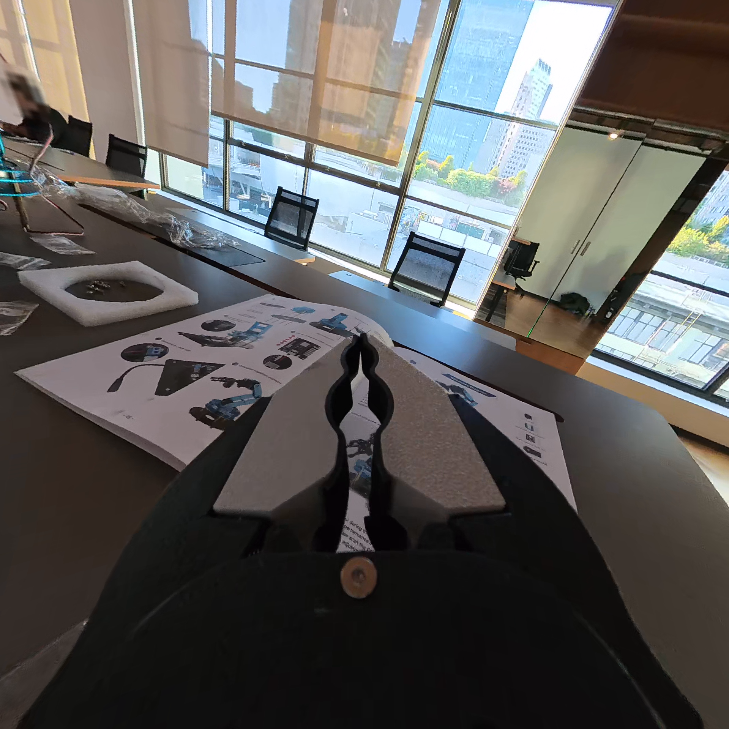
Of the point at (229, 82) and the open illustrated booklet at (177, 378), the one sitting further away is the point at (229, 82).
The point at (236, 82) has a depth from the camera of 3.47 m.
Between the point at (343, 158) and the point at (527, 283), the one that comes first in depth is the point at (527, 283).
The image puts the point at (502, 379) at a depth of 0.41 m.
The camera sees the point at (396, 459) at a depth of 0.08 m.
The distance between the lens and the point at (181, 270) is 0.45 m.
